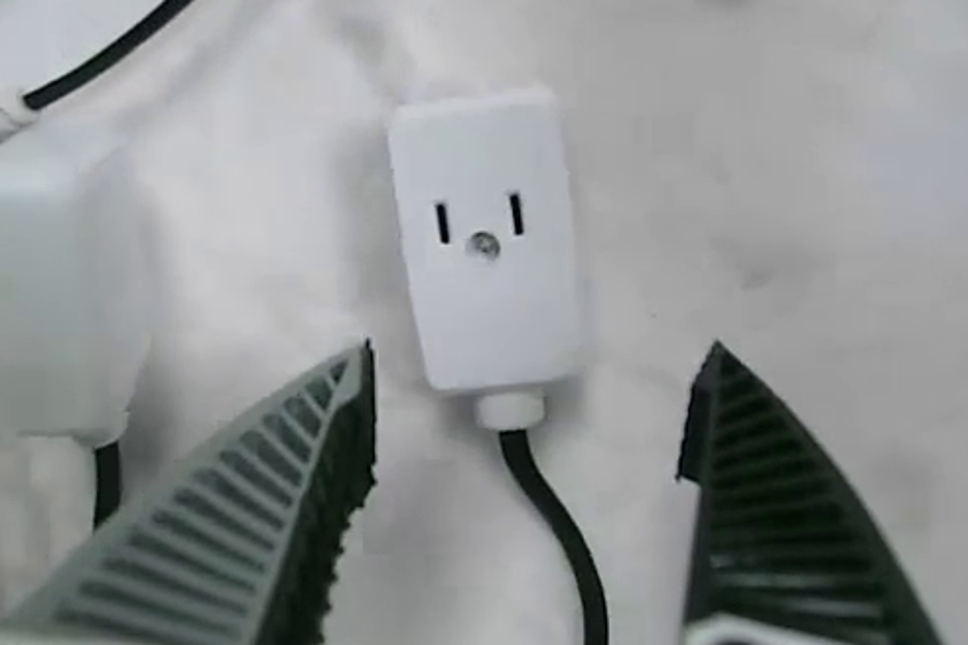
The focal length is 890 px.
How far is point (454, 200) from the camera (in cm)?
14.7
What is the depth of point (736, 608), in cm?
8.1
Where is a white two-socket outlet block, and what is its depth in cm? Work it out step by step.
Position in the image: (476, 162)
Opposite edges: (470, 99), (507, 386)
Size in pixels = √((507 − 470)² + (386 − 99)²) = 289 px
True size ≈ 4.9 cm
Depth = focal length × true size / size in pixels = 890 × 4.9 / 289 = 15.1 cm
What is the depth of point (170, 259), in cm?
17.7
